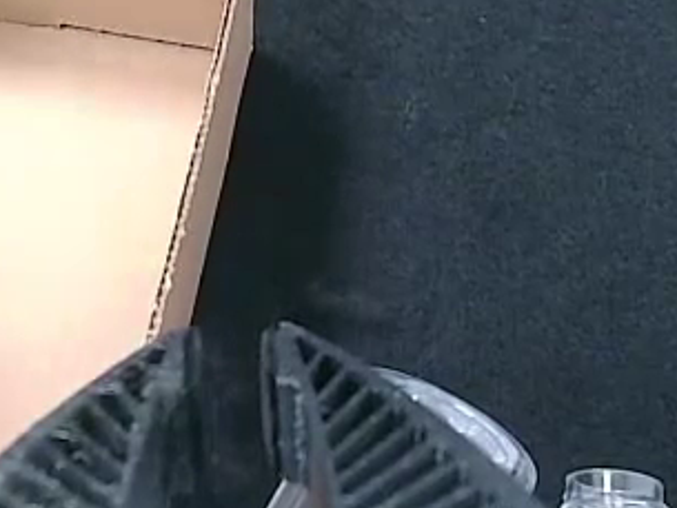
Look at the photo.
[INFO] distance camera to the spot at (551,342): 9 inches
[INFO] the spot at (367,245) z-depth: 9 inches
[INFO] measured depth of the spot at (440,116): 10 inches
[INFO] measured depth of the spot at (558,249): 9 inches
